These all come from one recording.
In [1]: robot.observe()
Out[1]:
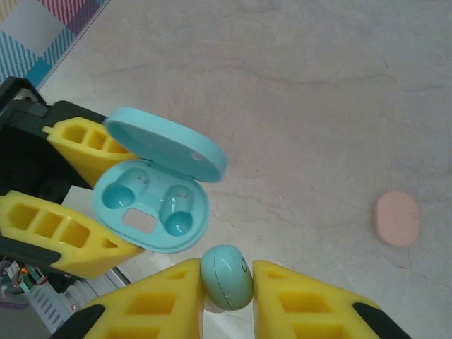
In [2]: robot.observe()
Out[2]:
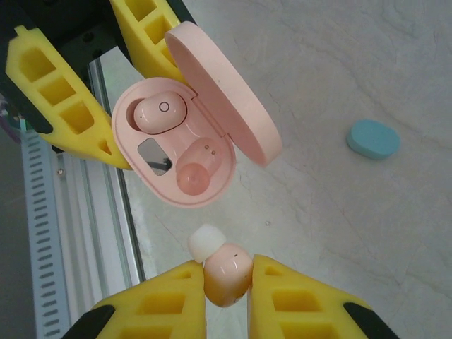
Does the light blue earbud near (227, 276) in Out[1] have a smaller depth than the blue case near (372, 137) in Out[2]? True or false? True
